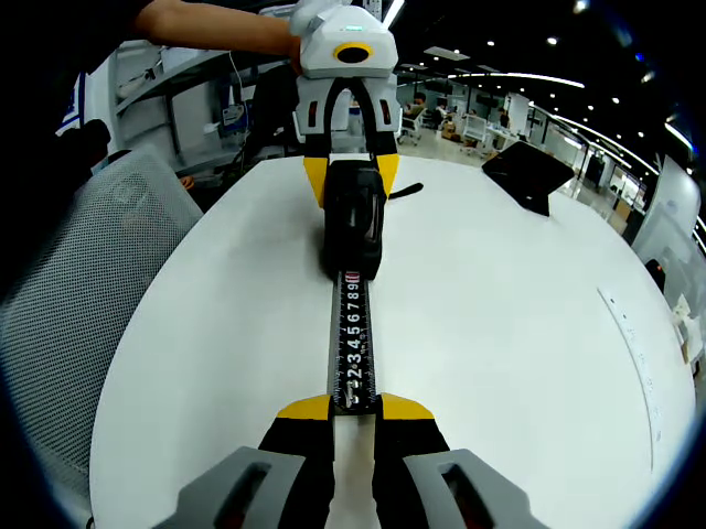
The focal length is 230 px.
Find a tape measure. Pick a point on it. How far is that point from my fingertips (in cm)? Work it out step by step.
Where the fingertips would meet: pixel (363, 386), depth ≈ 12.5 cm
Tape measure: pixel (354, 369), depth ≈ 12.8 cm
Ahead = object depth − fingertip depth = 12.8 − 12.5 = 0.3 cm
Right of the fingertips ≈ -0.5 cm
Down from the fingertips ≈ -1.0 cm
Total distance = √(ahead² + right² + down²) = √(0.3² + (-0.5)² + (-1.0)²) = 1.2 cm
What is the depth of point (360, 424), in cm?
11.7
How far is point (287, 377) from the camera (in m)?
0.139
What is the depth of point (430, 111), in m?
4.145
